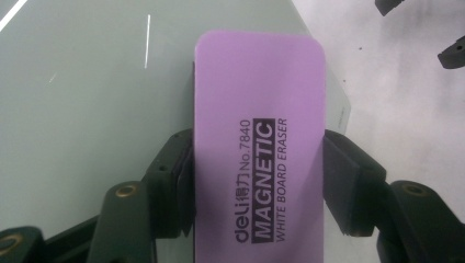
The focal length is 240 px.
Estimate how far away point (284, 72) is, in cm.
8.3
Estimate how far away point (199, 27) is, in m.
0.12
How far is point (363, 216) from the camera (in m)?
0.07
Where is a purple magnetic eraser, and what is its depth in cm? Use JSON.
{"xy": [259, 126], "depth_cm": 8.0}
